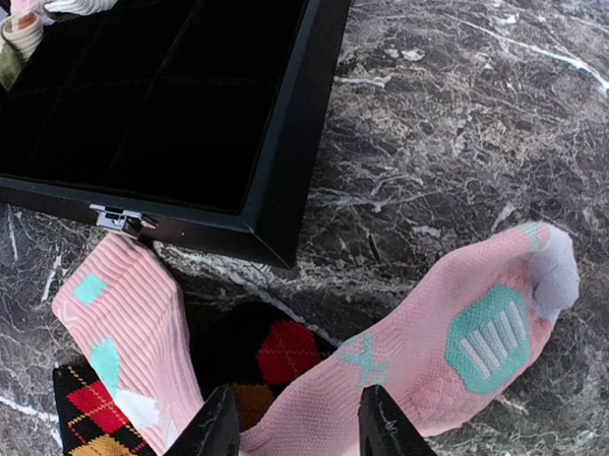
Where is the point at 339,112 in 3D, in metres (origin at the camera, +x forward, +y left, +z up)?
(0.214, -0.022, 0.074)

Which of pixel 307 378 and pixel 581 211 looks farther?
pixel 581 211

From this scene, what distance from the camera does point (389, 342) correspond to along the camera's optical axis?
0.366ft

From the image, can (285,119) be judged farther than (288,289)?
No

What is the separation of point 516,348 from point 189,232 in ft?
0.511

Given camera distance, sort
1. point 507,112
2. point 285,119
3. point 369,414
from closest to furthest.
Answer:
point 369,414 < point 285,119 < point 507,112

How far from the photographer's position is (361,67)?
22.3cm

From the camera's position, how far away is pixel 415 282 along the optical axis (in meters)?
0.179

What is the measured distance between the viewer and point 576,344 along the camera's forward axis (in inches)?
6.02

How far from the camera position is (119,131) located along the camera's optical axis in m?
0.171

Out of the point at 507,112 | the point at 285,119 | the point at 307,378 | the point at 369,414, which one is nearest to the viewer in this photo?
the point at 369,414

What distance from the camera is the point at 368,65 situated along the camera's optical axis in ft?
0.731

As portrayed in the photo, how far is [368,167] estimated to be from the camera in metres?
0.201

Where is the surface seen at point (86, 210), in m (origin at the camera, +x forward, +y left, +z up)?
(0.158, 0.114, 0.009)

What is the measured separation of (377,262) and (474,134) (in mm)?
104

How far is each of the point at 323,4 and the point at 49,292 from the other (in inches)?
10.45

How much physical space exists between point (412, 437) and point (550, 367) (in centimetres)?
14.8

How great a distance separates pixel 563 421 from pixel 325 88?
0.246 m

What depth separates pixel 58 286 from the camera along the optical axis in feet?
0.685

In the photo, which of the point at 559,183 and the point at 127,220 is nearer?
the point at 127,220

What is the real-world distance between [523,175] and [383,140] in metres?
0.092

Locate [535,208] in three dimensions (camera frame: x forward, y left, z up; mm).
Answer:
(179, -140, 12)

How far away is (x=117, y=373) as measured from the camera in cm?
17.2
